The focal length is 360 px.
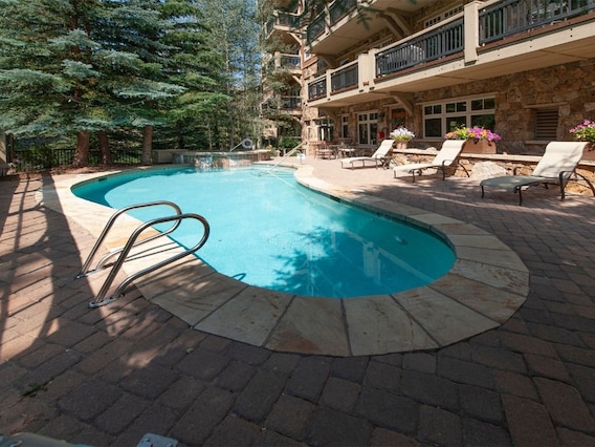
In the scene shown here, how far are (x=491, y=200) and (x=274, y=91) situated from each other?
19.2 meters

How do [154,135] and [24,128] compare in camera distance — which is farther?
[154,135]

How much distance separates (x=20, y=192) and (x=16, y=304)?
7291 mm

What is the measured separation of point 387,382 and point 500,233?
3.42 metres

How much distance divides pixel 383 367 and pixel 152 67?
15726mm

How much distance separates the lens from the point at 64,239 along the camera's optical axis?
4741 millimetres

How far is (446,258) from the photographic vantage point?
168 inches

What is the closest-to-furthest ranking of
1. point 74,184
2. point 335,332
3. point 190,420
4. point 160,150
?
point 190,420, point 335,332, point 74,184, point 160,150

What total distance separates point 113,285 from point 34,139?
1695 centimetres

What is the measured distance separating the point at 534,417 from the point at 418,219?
387cm

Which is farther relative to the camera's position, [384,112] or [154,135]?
[154,135]

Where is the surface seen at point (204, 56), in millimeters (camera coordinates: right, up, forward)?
(-4128, 7492, 16499)

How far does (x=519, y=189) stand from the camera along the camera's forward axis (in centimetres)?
609

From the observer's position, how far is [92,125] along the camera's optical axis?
13.5 metres

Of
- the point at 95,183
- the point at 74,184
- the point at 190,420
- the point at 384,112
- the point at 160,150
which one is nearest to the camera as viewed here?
the point at 190,420

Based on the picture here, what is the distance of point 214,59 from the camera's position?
16.9 meters

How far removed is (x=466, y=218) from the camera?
531 centimetres

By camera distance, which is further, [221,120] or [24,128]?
[221,120]

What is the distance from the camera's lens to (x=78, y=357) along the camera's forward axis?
220 centimetres

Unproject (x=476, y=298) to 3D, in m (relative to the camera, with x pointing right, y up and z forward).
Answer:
(1.39, -0.58, 2.77)

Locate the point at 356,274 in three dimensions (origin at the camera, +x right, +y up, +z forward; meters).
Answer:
(0.77, -0.66, 4.66)

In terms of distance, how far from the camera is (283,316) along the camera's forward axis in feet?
8.55

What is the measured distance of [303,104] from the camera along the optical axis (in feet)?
80.7
